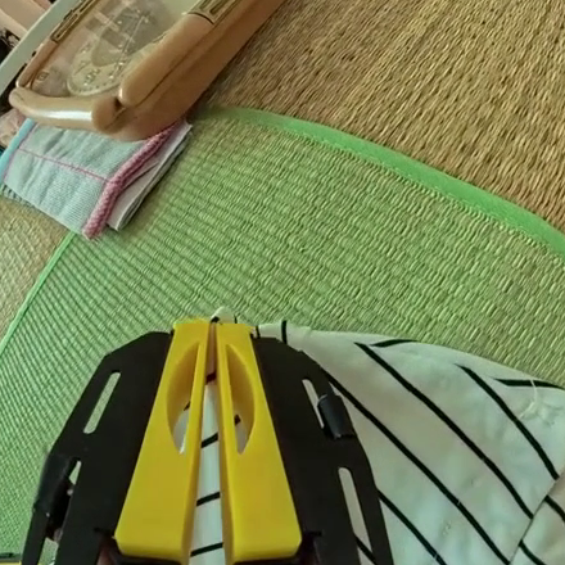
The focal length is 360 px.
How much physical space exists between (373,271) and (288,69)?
0.202 meters

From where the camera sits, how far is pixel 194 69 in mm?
287

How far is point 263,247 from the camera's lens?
235mm

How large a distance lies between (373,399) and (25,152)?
0.548m

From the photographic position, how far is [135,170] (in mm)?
297

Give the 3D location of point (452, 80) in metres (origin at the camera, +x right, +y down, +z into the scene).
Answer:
(0.128, -0.146, 0.230)

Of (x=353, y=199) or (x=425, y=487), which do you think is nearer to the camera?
(x=425, y=487)

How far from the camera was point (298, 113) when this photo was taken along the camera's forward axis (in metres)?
0.268

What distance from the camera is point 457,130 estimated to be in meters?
0.215

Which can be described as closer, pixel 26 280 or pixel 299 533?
pixel 299 533

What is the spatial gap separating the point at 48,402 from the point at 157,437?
262 mm

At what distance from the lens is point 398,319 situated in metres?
0.189

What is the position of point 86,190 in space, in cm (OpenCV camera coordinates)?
(-18.4, -9.5, 30.9)

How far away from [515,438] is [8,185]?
2.015 ft

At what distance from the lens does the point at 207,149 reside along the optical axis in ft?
0.946

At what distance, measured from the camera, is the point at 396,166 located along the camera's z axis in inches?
8.70

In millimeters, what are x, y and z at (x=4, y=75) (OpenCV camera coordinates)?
(-458, -391, 452)

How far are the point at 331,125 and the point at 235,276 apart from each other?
13.1 centimetres

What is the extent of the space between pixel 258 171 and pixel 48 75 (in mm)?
403

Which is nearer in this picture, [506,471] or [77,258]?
[506,471]

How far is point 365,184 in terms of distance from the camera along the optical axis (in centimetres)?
22.4

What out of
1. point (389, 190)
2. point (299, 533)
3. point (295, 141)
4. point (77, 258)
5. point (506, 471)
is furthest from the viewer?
point (77, 258)

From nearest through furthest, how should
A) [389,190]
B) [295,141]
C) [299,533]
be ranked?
[299,533]
[389,190]
[295,141]
